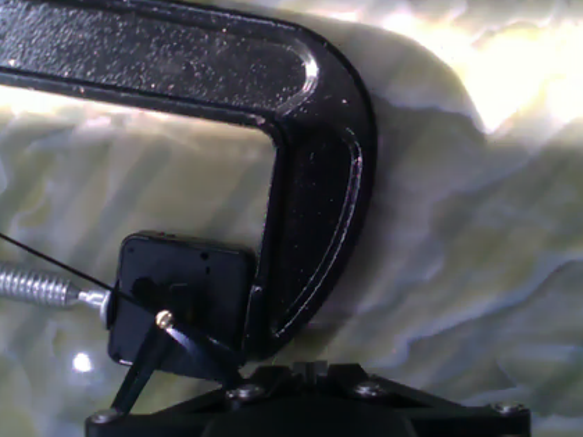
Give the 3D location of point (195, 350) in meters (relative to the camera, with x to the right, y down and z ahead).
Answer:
(-0.037, 0.050, 0.243)

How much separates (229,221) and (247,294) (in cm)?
3.6

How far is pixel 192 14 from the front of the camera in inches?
9.64

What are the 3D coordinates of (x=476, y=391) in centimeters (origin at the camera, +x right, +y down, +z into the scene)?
(8.0, 7.5, 27.0)

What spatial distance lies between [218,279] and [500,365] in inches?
4.95

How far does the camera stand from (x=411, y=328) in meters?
0.27

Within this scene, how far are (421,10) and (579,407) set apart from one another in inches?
7.10

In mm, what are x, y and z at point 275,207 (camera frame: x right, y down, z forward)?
(-6, -4, 248)

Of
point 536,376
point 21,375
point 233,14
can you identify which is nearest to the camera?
point 233,14

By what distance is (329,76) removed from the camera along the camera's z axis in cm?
24.1

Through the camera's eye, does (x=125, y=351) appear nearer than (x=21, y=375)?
Yes

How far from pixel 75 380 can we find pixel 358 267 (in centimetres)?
13.7

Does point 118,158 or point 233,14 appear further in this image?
point 118,158

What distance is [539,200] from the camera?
255mm

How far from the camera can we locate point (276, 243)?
0.25 m

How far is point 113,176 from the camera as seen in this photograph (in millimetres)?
273

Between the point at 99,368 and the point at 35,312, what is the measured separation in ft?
0.12

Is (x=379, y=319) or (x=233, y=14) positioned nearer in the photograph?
(x=233, y=14)

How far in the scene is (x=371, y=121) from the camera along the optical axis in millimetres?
242

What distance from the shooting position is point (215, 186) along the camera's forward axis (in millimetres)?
268

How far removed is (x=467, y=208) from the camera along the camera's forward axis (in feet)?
0.85

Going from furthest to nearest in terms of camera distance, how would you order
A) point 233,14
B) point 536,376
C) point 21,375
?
point 21,375 → point 536,376 → point 233,14

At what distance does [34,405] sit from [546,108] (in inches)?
10.17
